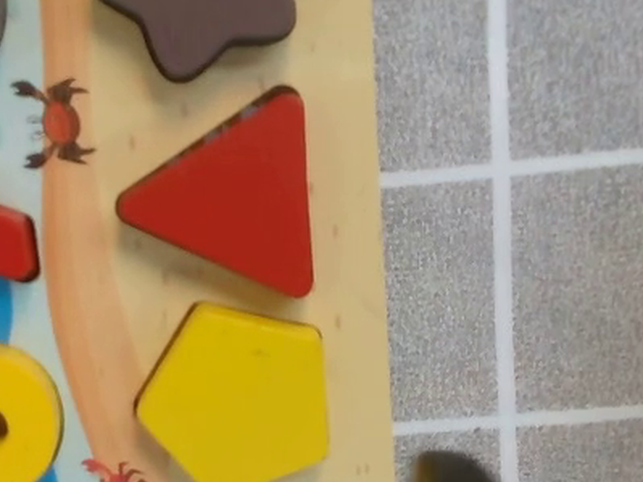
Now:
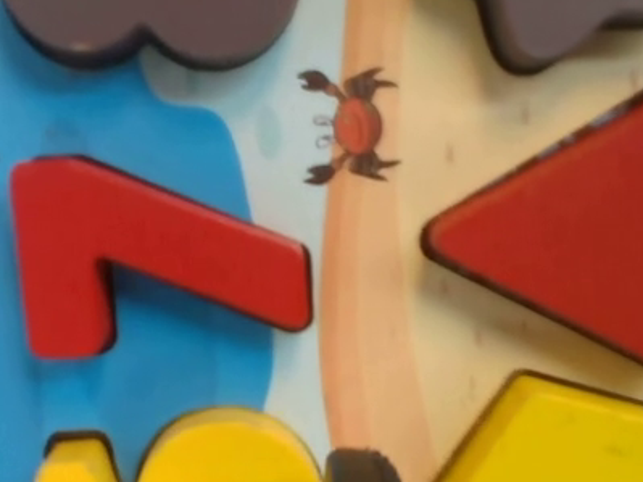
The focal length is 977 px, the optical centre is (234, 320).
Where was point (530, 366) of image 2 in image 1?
[205, 299]
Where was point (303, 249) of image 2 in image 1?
[27, 218]
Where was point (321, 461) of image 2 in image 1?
[56, 380]
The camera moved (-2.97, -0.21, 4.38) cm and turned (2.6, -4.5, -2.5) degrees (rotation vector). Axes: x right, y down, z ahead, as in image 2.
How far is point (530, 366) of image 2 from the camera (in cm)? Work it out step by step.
Same point in image 1: (205, 299)
Lens distortion: small
Corrected for the turn = (205, 299) rotated by (-2.6, 4.5, 2.5) degrees = (282, 344)
Parallax in x = 282 - 530 = -248 px
Pixels from centre = 282 - 234 = 48 px
Depth = (focal length * move right - pixels from centre * move ahead) / parallax = (977 * (-2.97) - 48 * 4.38) / (-248) = (-2901.69 - 210.24) / (-248) = -3111.93 / (-248) = 12.5 cm
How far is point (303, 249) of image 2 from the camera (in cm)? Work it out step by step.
Same point in image 1: (27, 218)
Lens distortion: small
Corrected for the turn = (27, 218) rotated by (-2.6, 4.5, 2.5) degrees = (110, 257)
Parallax in x = 110 - 303 = -193 px
Pixels from centre = 110 - 234 = -124 px
Depth = (focal length * move right - pixels from centre * move ahead) / parallax = (977 * (-2.97) - (-124) * 4.38) / (-193) = (-2901.69 - (-543.12)) / (-193) = -2358.57 / (-193) = 12.2 cm
